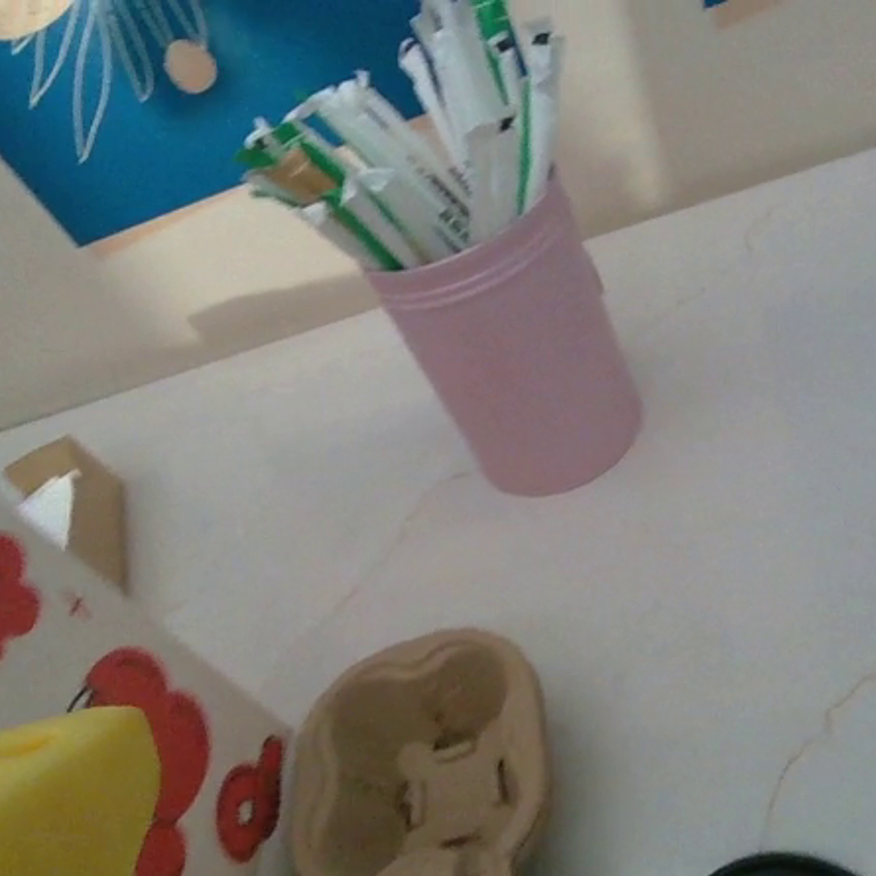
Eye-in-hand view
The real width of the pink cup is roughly 0.097 meters.
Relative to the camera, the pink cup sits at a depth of 0.361 meters.
